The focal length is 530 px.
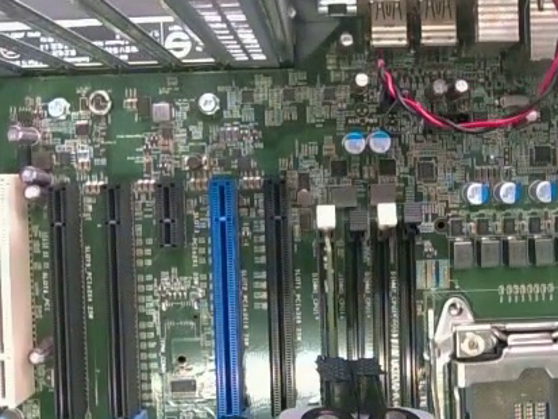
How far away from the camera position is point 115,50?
17.9 centimetres

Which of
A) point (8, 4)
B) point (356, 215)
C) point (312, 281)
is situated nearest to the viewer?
point (8, 4)

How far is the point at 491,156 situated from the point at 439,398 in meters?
0.096

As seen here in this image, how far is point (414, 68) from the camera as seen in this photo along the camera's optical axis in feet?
0.656

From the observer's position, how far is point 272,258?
20.6 centimetres

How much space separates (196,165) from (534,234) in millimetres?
133

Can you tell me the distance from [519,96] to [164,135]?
0.454 feet

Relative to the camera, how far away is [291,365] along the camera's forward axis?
0.210 m

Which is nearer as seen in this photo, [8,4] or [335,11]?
[8,4]

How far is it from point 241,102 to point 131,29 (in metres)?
0.061

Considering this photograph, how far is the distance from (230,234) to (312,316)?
0.046 m

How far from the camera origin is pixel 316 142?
205 mm

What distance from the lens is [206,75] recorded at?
20.7 centimetres

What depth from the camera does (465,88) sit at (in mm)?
188

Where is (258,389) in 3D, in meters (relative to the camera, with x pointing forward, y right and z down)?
(0.213, -0.008, 0.070)

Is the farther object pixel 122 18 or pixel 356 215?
pixel 356 215

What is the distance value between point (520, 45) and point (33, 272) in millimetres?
202

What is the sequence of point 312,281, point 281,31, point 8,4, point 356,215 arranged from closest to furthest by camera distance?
point 8,4 < point 281,31 < point 356,215 < point 312,281

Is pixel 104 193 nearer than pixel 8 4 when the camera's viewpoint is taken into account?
No

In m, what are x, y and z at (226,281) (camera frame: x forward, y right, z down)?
(0.204, -0.019, 0.027)

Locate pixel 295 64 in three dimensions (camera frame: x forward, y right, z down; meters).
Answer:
(0.204, 0.006, -0.056)

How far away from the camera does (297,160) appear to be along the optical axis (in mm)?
206

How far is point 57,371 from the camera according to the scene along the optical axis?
0.213 meters
